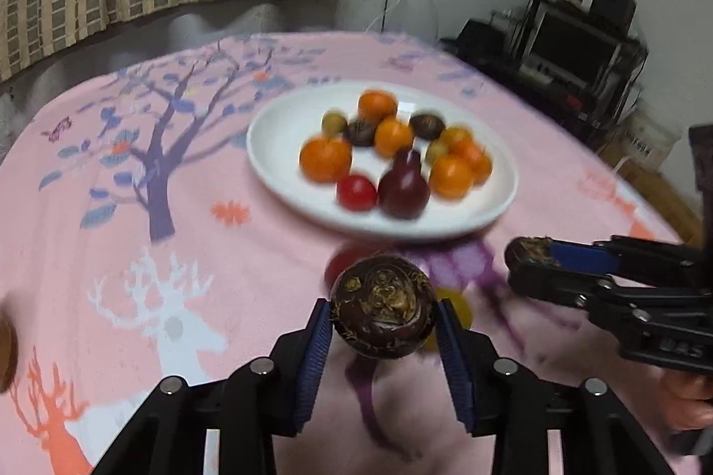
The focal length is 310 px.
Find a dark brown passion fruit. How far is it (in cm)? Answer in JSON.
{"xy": [383, 307], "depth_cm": 10.6}
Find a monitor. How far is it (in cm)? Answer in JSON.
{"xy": [569, 45], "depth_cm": 108.2}
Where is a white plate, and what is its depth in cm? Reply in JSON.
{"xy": [286, 136], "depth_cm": 29.0}
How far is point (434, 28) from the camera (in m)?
1.175
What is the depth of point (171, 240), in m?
0.195
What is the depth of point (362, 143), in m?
0.296
